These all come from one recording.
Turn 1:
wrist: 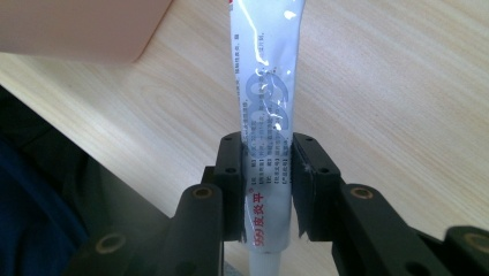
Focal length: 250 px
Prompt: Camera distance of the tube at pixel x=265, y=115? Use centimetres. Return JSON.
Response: {"answer_cm": 8.9}

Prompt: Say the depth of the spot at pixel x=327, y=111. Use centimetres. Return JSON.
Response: {"answer_cm": 16.6}

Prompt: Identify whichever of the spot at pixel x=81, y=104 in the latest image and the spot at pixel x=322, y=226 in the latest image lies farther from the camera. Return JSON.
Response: {"answer": "spot at pixel x=81, y=104 in the latest image"}

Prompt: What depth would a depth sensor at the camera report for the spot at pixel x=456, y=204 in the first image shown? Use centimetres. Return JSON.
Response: {"answer_cm": 16.2}

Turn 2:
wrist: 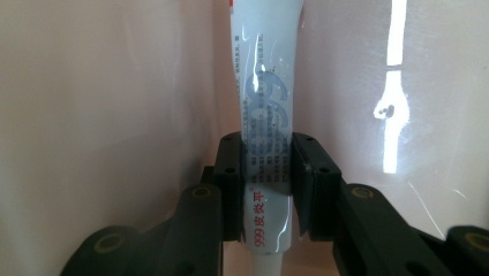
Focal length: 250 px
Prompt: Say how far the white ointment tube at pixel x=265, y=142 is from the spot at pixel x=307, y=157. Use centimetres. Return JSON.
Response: {"answer_cm": 1.6}

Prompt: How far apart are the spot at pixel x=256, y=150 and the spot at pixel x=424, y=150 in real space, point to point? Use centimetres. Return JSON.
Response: {"answer_cm": 9.3}

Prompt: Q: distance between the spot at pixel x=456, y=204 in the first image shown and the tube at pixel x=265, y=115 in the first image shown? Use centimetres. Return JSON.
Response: {"answer_cm": 15.9}

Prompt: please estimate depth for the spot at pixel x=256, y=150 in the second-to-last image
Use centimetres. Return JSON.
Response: {"answer_cm": 9.2}

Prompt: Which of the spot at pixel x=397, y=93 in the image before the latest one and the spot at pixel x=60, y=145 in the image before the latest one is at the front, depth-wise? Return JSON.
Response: {"answer": "spot at pixel x=397, y=93 in the image before the latest one"}

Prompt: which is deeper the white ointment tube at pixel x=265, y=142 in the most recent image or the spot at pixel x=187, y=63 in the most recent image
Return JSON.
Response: {"answer": "spot at pixel x=187, y=63 in the most recent image"}

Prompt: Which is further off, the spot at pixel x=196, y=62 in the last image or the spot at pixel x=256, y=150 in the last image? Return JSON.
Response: {"answer": "spot at pixel x=196, y=62 in the last image"}

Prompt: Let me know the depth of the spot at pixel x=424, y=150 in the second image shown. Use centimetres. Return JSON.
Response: {"answer_cm": 12.6}

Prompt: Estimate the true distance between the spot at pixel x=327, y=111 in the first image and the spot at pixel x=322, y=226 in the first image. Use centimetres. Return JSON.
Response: {"answer_cm": 10.4}

